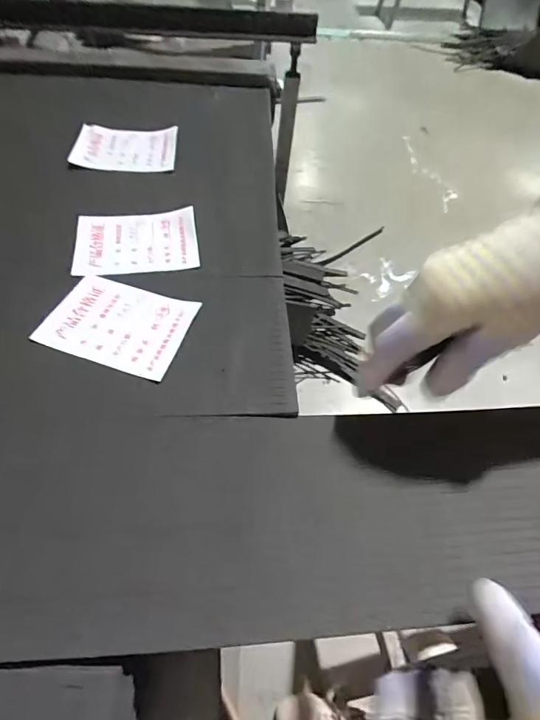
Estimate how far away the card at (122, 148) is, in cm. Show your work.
Edges: (72, 147), (176, 150)
Real size: about 11.0 cm
Apparent size = sqrt((176 - 72)^2 + (150 - 147)^2) = 104 px
Focal length: about 440 px
Depth = focal length * real size / apparent size = 440 * 11.0 / 104 = 46.5 cm
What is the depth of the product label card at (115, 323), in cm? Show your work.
Edges: (29, 338), (201, 304)
Real size: about 13.5 cm
Apparent size = sqrt((201 - 29)^2 + (338 - 304)^2) = 175 px
Depth = focal length * real size / apparent size = 440 * 13.5 / 175 = 33.9 cm
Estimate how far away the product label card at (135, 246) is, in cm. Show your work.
Edges: (74, 248), (197, 237)
Real size: about 10.8 cm
Apparent size = sqrt((197 - 74)^2 + (248 - 237)^2) = 123 px
Depth = focal length * real size / apparent size = 440 * 10.8 / 123 = 38.6 cm
